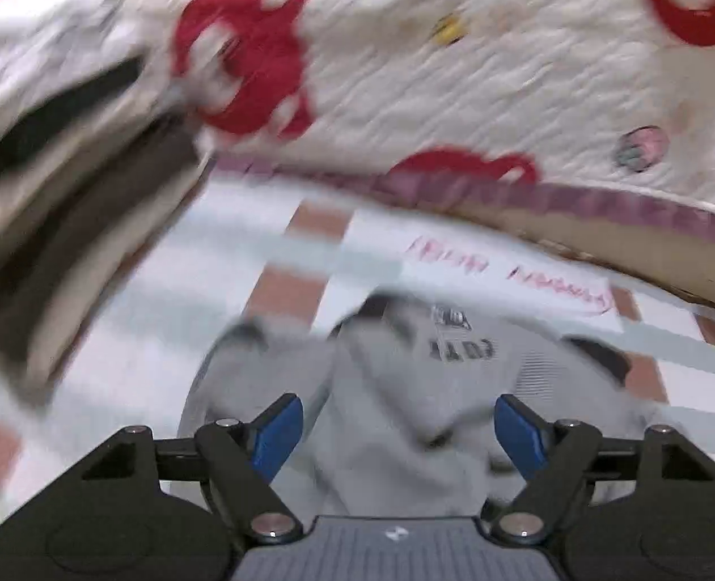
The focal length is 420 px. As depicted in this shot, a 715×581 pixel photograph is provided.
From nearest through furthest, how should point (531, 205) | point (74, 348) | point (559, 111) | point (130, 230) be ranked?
1. point (74, 348)
2. point (130, 230)
3. point (559, 111)
4. point (531, 205)

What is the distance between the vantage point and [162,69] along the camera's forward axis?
15.70 inches

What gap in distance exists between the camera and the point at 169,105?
0.416 m

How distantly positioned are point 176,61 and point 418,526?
1.847 ft

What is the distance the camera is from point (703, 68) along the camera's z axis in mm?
354

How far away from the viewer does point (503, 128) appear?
475 millimetres

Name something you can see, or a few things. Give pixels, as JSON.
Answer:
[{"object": "checked sheet", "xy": [509, 276]}, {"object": "grey garment", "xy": [447, 350]}]

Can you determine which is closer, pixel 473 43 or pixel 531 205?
pixel 473 43

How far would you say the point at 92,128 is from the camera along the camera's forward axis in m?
0.309

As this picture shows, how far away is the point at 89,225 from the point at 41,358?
13.7 centimetres

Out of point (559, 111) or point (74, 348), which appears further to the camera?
point (559, 111)

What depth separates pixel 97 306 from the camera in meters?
0.320

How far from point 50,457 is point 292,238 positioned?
0.348 meters

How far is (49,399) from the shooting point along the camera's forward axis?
9.85 inches

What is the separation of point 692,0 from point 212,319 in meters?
0.668

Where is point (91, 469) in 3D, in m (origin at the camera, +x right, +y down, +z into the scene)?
(-0.060, 0.038, 0.074)

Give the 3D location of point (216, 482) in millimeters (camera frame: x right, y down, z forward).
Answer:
(-29, 37, 75)

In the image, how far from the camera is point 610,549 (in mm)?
46
